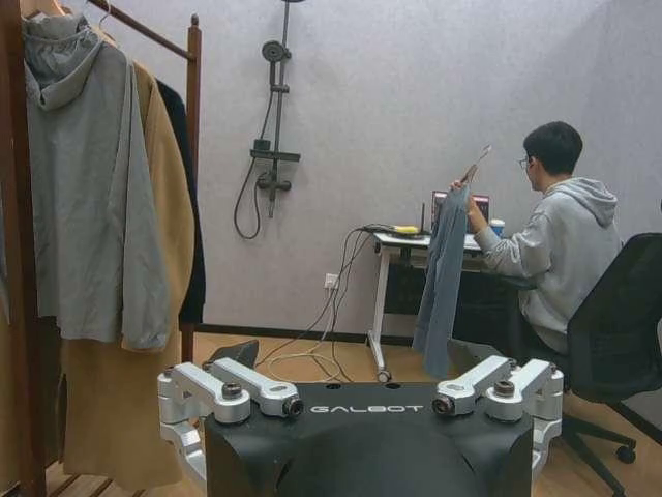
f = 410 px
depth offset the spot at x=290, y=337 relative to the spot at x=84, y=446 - 1.54 m
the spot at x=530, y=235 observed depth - 1.48 m
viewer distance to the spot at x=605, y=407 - 2.03 m
